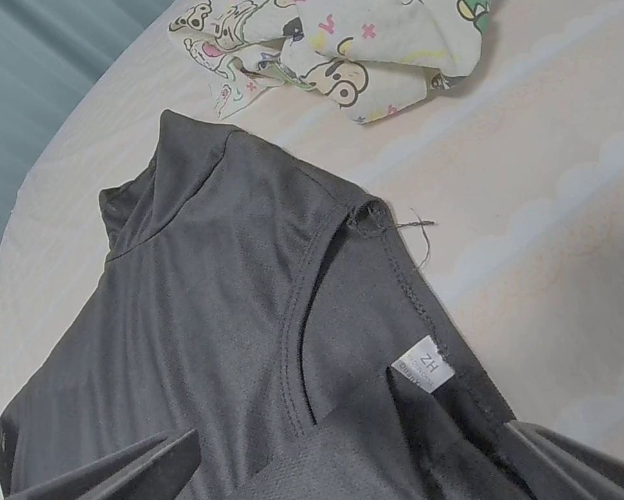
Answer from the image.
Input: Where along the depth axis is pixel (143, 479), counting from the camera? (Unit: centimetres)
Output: I'd estimate 6.3 centimetres.
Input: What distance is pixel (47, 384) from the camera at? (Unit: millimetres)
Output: Maybe 297 millimetres.
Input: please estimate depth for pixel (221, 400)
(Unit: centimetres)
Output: About 16.7 centimetres from the camera.
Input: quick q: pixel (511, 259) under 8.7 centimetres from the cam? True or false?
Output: false
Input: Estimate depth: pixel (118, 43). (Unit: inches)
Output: I'd estimate 45.3 inches.
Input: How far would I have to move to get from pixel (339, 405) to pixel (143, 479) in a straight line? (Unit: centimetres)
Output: approx 9.0 centimetres
